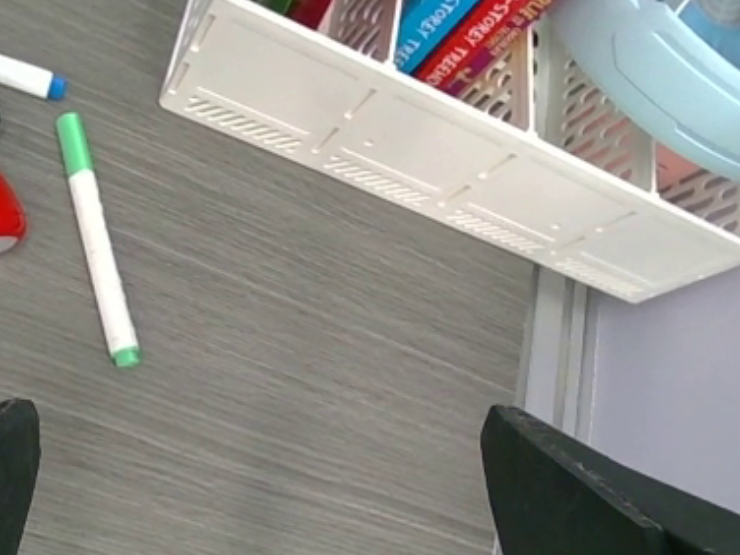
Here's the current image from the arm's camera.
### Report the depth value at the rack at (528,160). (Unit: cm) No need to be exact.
38 centimetres

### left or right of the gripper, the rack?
right

